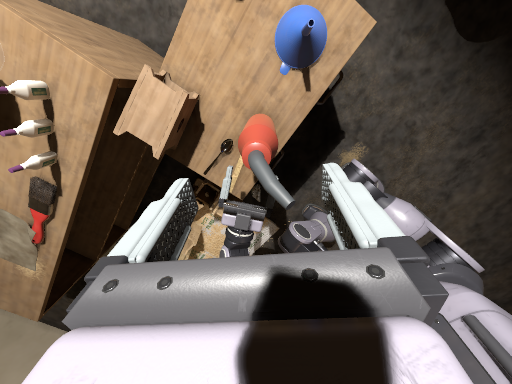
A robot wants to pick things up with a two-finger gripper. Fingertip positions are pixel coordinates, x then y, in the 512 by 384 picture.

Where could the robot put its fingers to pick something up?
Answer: [[24, 155], [32, 175]]

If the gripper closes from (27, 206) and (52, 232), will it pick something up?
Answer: Yes

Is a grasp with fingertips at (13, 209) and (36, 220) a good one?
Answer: No

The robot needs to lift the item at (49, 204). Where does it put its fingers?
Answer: [[25, 193], [59, 210]]

